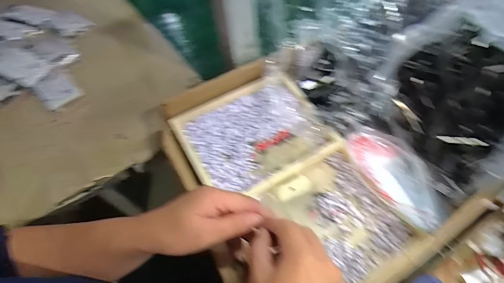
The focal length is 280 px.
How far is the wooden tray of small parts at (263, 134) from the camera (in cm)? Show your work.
Edges: (177, 157), (296, 84)
Actual size ≈ 20.4 cm
Apparent size = √((296 - 177)² + (157 - 84)²) = 140 px
Depth = focal length · actual size / apparent size = 280 · 20.4 / 140 = 40.8 cm
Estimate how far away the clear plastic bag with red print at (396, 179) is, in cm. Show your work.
Edges: (353, 131), (443, 221)
Actual size ≈ 16.1 cm
Apparent size = √((443 - 353)² + (221 - 131)²) = 127 px
Depth = focal length · actual size / apparent size = 280 · 16.1 / 127 = 35.5 cm
